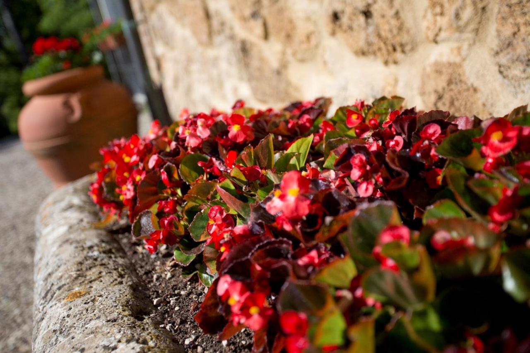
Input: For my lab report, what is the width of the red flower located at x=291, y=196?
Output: around 2.9 cm
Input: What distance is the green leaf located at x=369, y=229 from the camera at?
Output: around 45.8 cm
